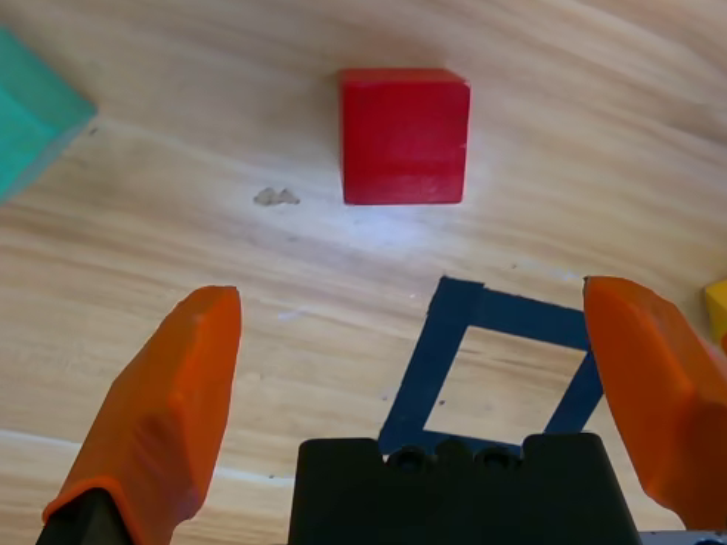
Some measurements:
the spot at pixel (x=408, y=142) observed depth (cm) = 18.5
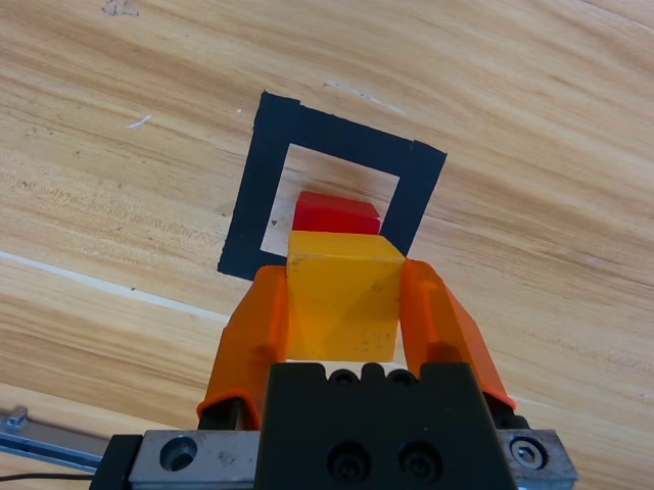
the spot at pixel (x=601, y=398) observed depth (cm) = 26.3
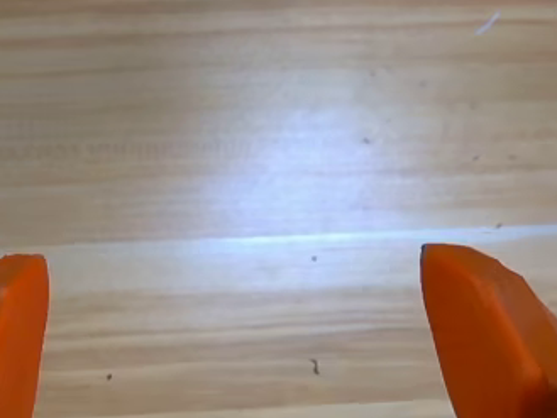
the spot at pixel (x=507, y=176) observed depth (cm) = 33.8
